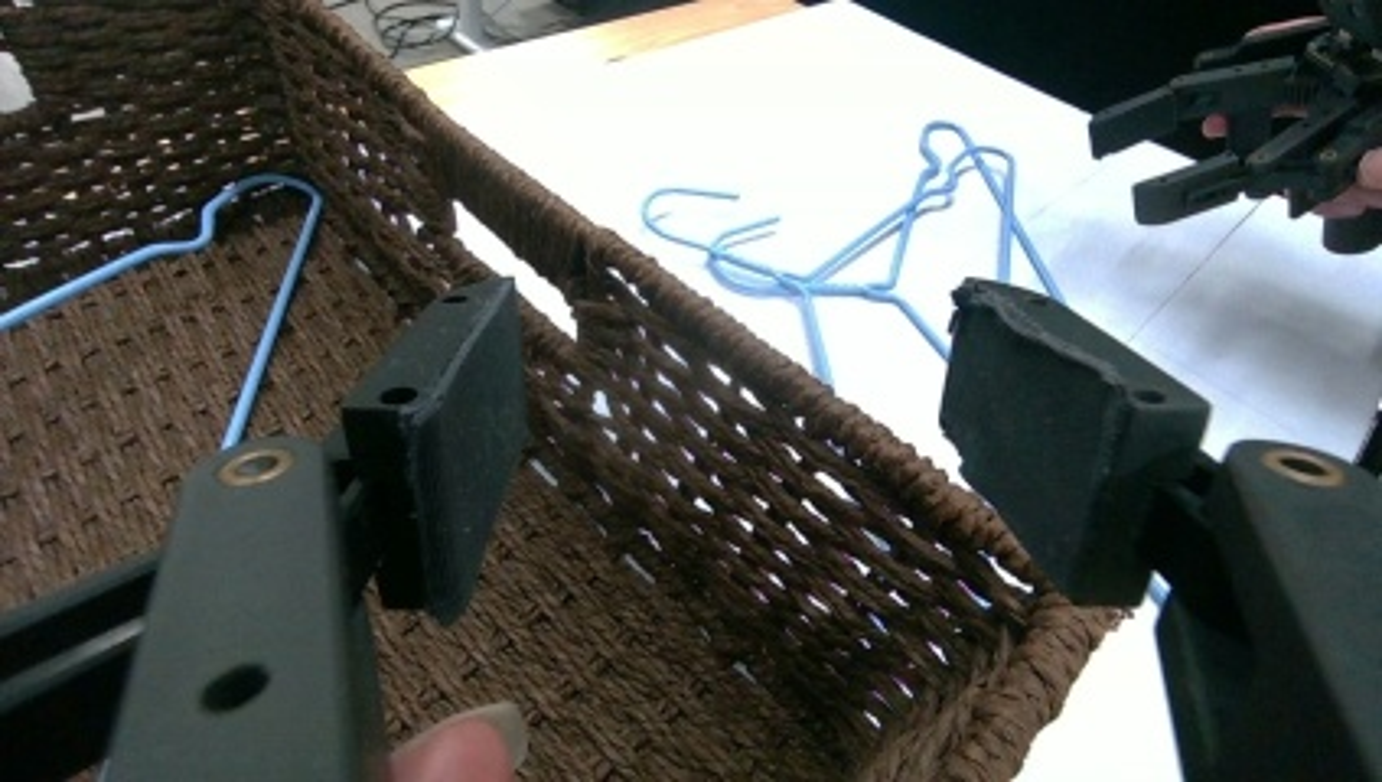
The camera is 23.2 centimetres above the table.
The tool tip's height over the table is 15.6 centimetres.
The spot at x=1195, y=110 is 9.1 centimetres above the table.
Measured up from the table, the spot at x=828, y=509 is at 9.2 centimetres.
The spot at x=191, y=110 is 5.9 centimetres above the table.
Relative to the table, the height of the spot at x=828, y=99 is 0.0 centimetres.
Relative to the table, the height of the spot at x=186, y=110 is 5.9 centimetres.
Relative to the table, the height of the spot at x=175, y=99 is 6.5 centimetres.
